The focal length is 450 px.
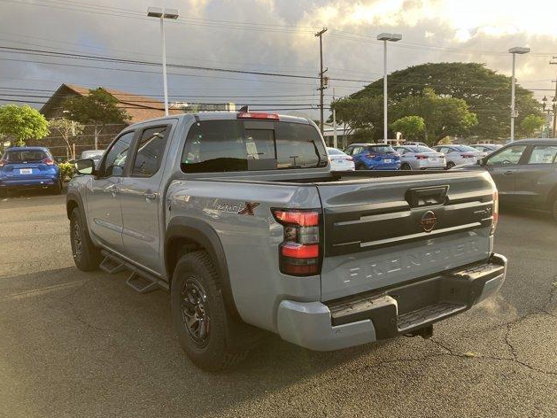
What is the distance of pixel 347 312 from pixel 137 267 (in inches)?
99.1

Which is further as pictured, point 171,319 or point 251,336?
point 171,319

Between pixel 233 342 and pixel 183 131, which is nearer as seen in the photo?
pixel 233 342

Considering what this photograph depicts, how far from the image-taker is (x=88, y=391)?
3.02 metres

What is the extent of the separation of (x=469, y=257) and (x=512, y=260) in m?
3.28

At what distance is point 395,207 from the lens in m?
2.70

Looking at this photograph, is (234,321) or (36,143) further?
(36,143)

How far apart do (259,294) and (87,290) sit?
331 centimetres

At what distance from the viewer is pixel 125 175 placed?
433 centimetres

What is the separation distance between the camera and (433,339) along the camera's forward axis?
145 inches

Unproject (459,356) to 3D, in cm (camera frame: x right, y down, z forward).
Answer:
(136, 111, 340)

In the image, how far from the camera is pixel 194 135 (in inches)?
147

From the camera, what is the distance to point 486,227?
339cm

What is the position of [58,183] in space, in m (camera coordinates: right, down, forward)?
(-7.58, -0.87, 15.59)

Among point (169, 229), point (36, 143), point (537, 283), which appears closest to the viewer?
point (169, 229)

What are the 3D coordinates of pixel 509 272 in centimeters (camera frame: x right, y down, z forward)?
(283, 78, 554)

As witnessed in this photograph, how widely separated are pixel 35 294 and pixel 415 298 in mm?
4206

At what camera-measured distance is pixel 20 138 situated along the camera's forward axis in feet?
90.5

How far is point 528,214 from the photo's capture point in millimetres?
9765

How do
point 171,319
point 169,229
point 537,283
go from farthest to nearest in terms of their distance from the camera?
point 537,283 > point 171,319 > point 169,229

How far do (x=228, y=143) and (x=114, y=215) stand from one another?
155 cm

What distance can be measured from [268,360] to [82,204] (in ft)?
11.1

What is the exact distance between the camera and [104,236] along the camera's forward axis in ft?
16.4
